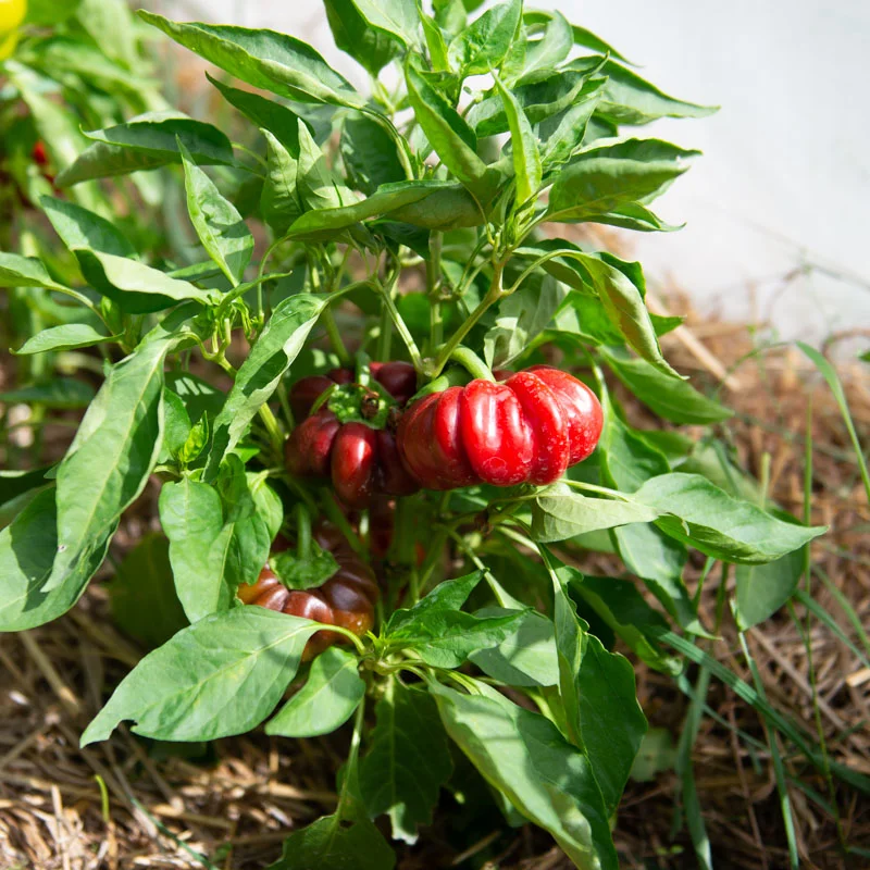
Depth of point 238,568 from the viewer? Answer: 0.519m
How far does the camera sit from the green leaf at 113,450? Answer: 0.496m
What's the depth of point 364,443 in this frame? Answer: 0.559m
Report the depth value at the ripe red pepper at 500,431. Answer: 0.522m
Depth estimate for point 473,446, please. Answer: 0.517m
How far into the scene is point 35,592, counting from the camera? Answer: 0.522m
